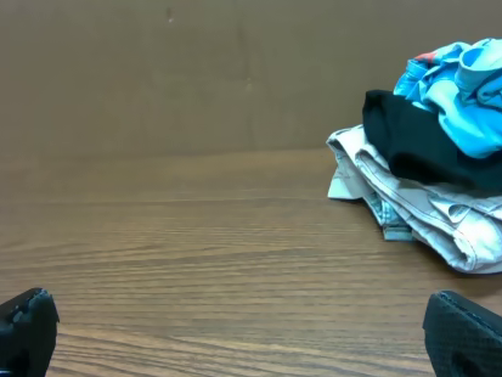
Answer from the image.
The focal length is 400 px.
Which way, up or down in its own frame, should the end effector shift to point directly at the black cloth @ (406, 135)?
down
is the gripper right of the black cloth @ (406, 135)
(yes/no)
no
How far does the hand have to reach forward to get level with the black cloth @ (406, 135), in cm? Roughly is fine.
approximately 26 cm
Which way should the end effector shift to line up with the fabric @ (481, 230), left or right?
right
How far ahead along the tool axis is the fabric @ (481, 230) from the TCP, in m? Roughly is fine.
approximately 0.19 m
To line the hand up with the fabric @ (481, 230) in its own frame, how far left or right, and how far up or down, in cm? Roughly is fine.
19 cm to the right and 10 cm down
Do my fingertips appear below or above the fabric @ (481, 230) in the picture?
below
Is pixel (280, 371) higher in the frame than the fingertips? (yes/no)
no
